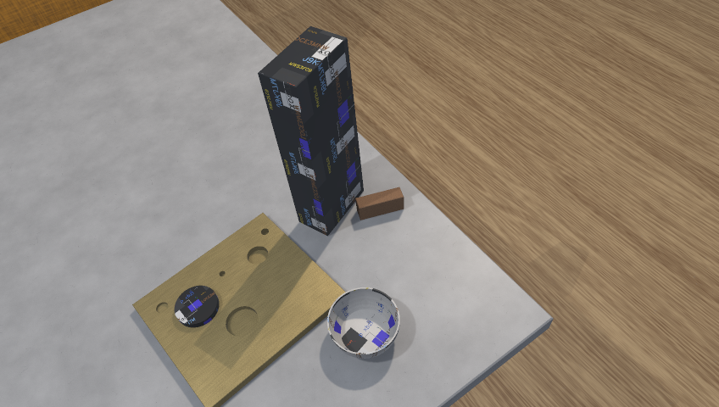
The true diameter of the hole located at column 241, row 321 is 39 millimetres.
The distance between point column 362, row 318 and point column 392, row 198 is 167 millimetres.
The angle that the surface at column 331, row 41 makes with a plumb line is 90 degrees.
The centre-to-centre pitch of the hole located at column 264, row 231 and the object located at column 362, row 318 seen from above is 196 millimetres.
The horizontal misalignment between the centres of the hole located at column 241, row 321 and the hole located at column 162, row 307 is 105 millimetres.
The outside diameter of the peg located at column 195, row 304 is 52 millimetres.
